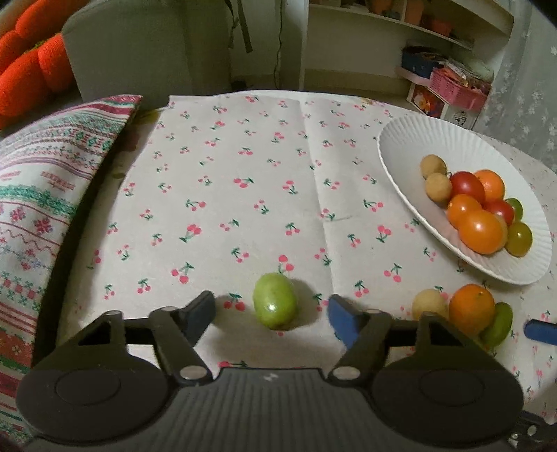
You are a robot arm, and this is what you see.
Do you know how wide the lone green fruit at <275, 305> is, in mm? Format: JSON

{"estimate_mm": 25}

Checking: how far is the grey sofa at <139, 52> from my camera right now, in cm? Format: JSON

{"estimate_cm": 23.9}

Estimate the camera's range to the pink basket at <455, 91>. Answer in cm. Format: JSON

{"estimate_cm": 75.7}

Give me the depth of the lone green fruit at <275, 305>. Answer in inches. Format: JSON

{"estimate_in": 5.5}

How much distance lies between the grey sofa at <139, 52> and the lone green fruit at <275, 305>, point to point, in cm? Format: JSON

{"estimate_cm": 34.2}

